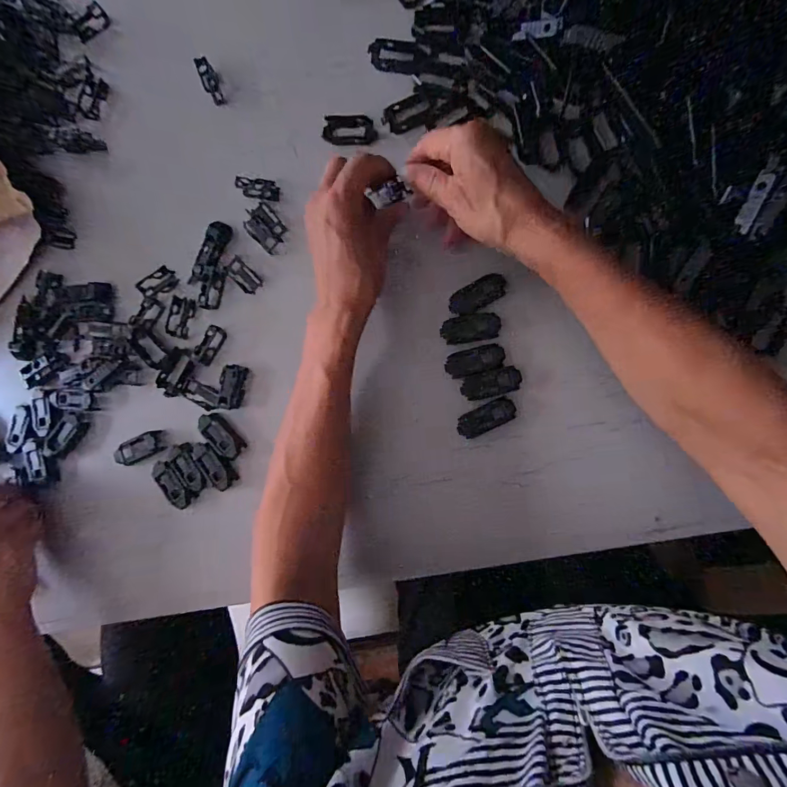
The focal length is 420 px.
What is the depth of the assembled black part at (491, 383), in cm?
35.9
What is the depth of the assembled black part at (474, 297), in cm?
35.8
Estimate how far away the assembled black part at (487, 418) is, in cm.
36.0
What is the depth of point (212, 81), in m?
0.408
